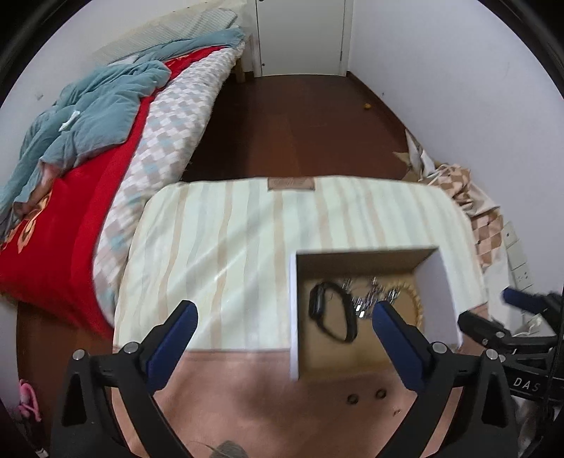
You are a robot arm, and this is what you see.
Measured from the camera, the spot at (371, 124) is 1.221 m away.
The distance from the camera to the striped cream cloth at (219, 254) comes out to 0.278 m.
In camera coordinates, the spot at (359, 149) has a depth of 1.078 m.
The spot at (281, 405) lies at roughly 0.191 m from the camera.
Looking at the spot at (216, 110) and the spot at (196, 358), the one further back is the spot at (216, 110).
Out of the spot at (216, 394) and the spot at (259, 88), closest to the camera is the spot at (216, 394).
